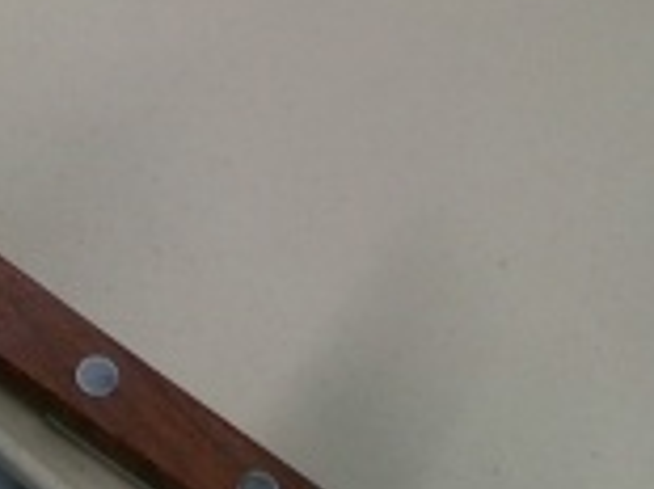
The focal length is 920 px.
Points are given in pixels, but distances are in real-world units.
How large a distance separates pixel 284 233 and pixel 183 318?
2.6cm

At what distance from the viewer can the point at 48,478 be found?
121 mm

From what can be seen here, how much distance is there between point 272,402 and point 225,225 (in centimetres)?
3.3

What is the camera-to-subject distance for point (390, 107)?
19.0cm

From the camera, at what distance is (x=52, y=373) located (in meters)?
0.129

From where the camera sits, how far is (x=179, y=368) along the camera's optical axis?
0.482 ft

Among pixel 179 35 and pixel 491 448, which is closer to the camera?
pixel 491 448

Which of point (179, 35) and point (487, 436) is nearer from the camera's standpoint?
point (487, 436)

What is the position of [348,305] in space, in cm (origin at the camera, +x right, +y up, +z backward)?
(0.3, -1.0, -16.3)

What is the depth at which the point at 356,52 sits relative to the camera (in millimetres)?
196

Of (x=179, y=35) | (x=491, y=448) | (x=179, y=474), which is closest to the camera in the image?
(x=179, y=474)

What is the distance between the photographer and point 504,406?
162 mm

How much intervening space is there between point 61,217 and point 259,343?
1.58 inches

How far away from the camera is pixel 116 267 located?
0.153 metres

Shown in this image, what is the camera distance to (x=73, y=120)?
16.5 cm

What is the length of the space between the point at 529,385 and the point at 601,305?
2.5 cm

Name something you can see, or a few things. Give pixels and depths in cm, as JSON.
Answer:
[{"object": "wooden-handled knife", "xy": [48, 343], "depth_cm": 13.1}, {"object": "beige tray", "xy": [487, 18], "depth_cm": 21.4}]

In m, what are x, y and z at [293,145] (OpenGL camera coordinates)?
(-0.007, 0.019, -0.177)
